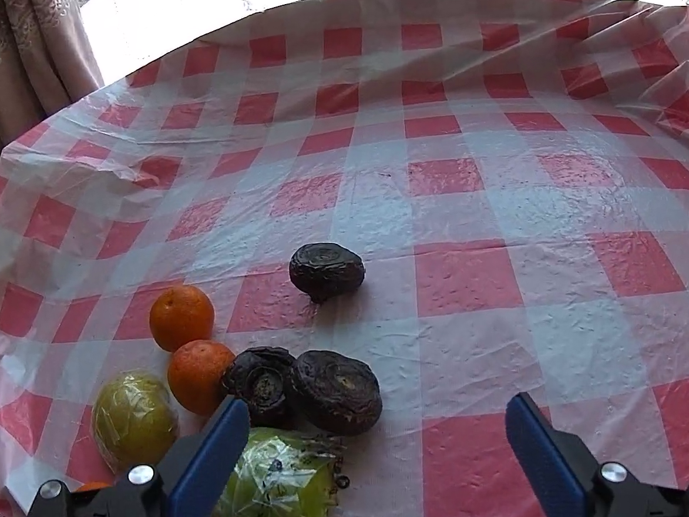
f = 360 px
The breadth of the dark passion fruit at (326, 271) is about 3.9 cm.
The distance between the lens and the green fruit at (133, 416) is 14.8 cm.
